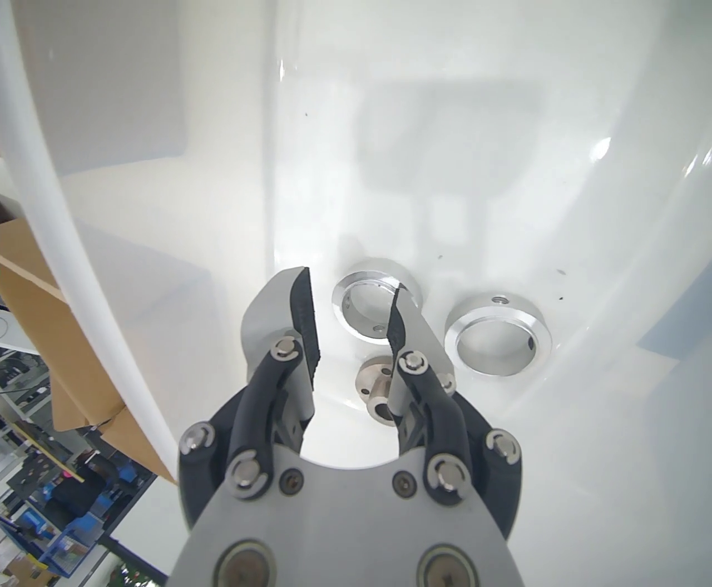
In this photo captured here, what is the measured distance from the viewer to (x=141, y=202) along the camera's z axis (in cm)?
18.5

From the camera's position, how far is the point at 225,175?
0.151 m

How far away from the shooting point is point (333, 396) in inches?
8.73

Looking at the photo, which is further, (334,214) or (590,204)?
(334,214)

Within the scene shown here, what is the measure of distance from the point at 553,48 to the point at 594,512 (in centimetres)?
32.2

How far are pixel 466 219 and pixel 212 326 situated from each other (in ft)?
0.670

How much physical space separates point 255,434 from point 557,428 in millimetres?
190

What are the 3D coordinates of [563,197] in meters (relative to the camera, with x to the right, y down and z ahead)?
(0.088, -0.040, 0.103)

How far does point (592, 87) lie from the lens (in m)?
0.083

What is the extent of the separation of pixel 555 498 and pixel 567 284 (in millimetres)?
202

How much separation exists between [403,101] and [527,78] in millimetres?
45

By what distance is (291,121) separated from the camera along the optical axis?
0.406 feet

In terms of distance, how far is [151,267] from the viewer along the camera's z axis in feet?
0.655

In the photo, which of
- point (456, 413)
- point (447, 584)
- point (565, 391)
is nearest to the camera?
point (447, 584)

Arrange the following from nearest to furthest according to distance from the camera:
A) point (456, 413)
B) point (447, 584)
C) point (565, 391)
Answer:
point (447, 584)
point (456, 413)
point (565, 391)

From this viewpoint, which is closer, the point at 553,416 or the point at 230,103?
the point at 230,103

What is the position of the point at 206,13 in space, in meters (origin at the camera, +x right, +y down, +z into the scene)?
(-0.065, -0.131, 0.110)

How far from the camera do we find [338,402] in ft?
0.732

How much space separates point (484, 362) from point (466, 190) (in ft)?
0.303

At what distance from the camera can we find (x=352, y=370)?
197mm

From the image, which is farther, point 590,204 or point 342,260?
point 342,260

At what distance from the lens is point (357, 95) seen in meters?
0.110

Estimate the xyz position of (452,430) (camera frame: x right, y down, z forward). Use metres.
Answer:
(0.028, 0.036, 0.070)
